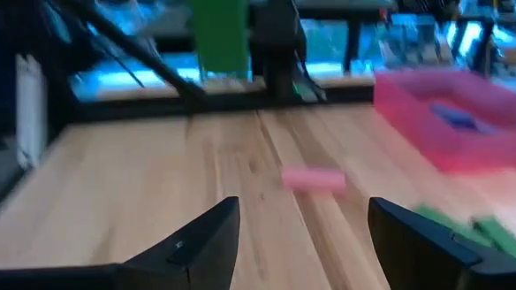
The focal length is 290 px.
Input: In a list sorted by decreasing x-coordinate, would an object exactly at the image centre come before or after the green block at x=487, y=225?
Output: After
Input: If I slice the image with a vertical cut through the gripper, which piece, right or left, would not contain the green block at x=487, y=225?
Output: Left
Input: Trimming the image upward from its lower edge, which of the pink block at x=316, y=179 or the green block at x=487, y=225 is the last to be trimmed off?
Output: The pink block
